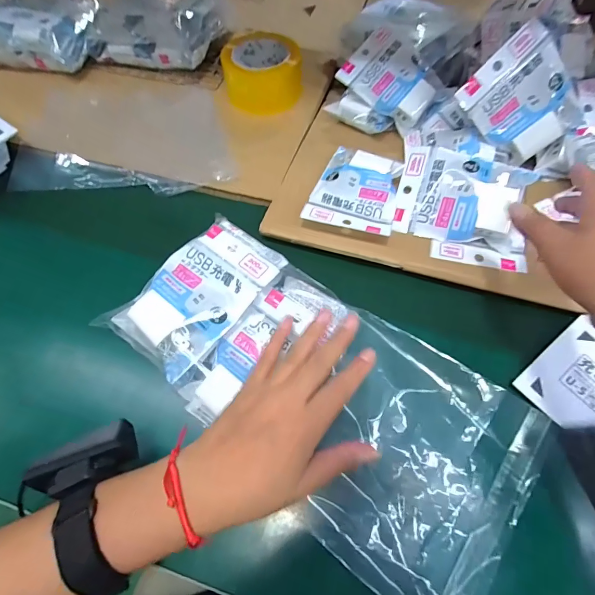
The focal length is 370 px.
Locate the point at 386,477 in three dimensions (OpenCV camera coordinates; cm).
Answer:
(7.5, 15.0, 30.9)

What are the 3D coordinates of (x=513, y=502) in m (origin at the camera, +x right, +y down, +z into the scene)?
(0.176, 0.166, 0.300)

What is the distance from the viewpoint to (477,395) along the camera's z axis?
0.328 meters

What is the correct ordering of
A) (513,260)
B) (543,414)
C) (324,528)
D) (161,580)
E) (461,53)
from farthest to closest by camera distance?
(461,53), (161,580), (513,260), (543,414), (324,528)

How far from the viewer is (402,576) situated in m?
0.279

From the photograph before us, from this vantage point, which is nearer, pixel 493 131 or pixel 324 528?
pixel 324 528

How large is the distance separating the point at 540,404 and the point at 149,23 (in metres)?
0.674

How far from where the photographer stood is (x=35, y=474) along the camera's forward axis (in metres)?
0.257

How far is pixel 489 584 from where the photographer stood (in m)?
0.275

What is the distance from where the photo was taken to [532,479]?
305 mm

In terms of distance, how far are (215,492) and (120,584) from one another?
0.083 m

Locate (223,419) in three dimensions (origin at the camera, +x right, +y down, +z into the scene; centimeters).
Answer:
(-5.3, 8.7, 26.3)

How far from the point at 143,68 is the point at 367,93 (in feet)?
1.164

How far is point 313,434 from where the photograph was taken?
251 millimetres

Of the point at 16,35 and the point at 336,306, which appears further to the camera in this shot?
the point at 16,35

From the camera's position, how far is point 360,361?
0.281m

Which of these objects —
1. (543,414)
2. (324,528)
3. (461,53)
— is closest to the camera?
(324,528)

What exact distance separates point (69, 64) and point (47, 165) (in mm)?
180

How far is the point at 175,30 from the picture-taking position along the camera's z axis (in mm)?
529

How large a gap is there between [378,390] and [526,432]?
131 mm

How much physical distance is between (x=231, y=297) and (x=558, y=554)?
1.071ft

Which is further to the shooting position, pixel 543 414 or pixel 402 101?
pixel 402 101

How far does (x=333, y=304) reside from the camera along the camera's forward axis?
1.178 ft
